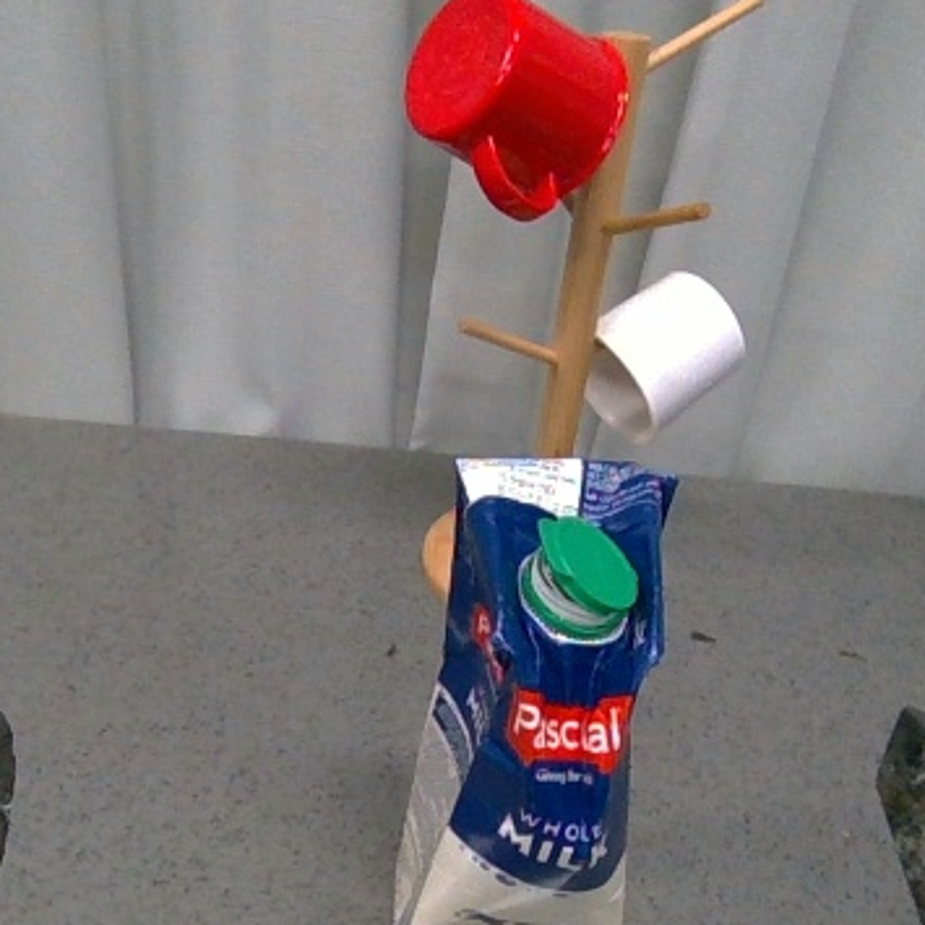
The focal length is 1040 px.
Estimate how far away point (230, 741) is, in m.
0.48
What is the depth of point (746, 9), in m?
0.47
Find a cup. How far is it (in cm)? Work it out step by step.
Pixel: (519, 92)
Edge pixels: (414, 48), (606, 154)
Apparent span = √((606 - 414)² + (154 - 48)²) = 219 px
Actual span ≈ 9.3 cm
Distance from the camera = focal length · actual span / apparent span = 1040 · 9.3 / 219 = 44.2 cm
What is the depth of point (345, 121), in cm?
61.1
